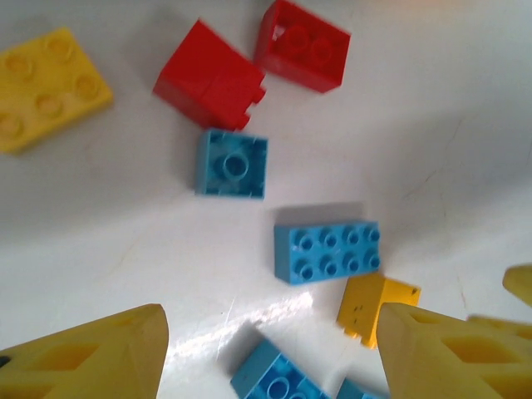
forward distance from the gripper tips along the gripper's pointing direction to the blue square lego near (231,160) - 8.8 cm.
the yellow lego near (52,86) L-R distance from jaws - 8.8 cm left.
the yellow lego near (52,86) depth - 12.9 cm.
wrist cam up-down from the gripper axis to the blue square lego near (231,160) - 1.8 cm up.
